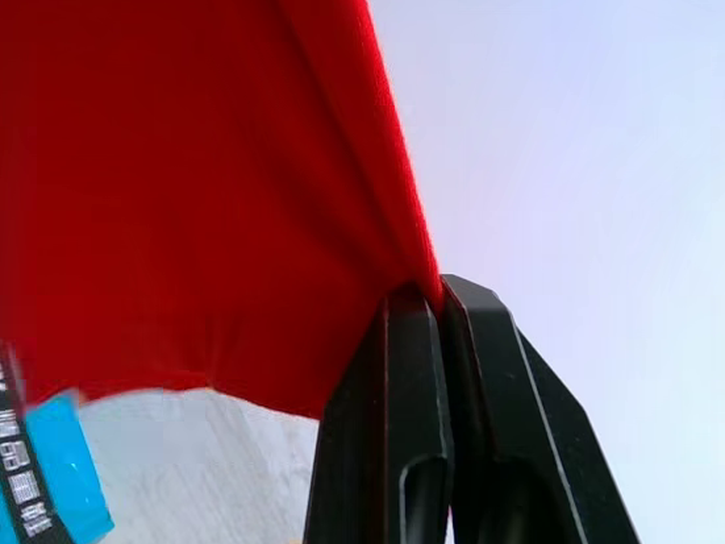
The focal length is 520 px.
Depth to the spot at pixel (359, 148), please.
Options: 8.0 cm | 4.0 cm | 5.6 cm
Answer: 8.0 cm
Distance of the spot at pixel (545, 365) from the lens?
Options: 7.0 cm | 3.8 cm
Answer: 7.0 cm
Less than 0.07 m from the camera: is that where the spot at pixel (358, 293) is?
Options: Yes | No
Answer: No
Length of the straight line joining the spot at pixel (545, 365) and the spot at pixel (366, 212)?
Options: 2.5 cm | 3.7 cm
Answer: 3.7 cm
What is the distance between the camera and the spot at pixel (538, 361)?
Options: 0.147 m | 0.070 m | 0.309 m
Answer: 0.070 m
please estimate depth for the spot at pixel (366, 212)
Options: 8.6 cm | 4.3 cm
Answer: 8.6 cm
